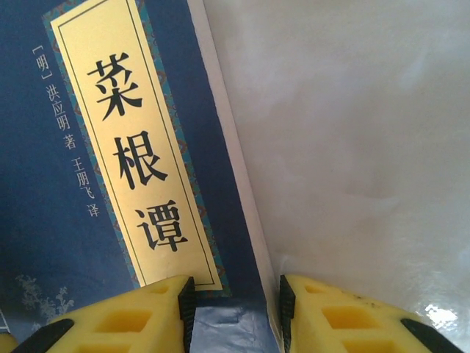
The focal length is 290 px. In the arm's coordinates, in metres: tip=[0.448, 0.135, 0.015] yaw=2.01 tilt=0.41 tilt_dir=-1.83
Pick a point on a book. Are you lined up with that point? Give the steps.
Book: pixel (128, 195)
Where the gripper would land: (237, 288)
Offset right in the picture ≈ -0.033 m
Offset up in the picture ≈ 0.030 m
Picture right, in the arm's axes = (cos(yaw), sin(yaw)) = (cos(2.01), sin(2.01)) = (-0.425, 0.905)
Picture up, in the arm's axes = (-sin(yaw), cos(yaw)) = (-0.905, -0.425)
Move = offset right × picture right + offset up × picture up = -0.033 × (-0.425, 0.905) + 0.030 × (-0.905, -0.425) = (-0.013, -0.043) m
New position = tip + move = (0.448, 0.135) + (-0.013, -0.043) = (0.435, 0.092) m
Length of the move = √((-0.013)² + (-0.043)²) = 0.045 m
Lined up (within 0.02 m)? 0.045 ≥ 0.02, so no
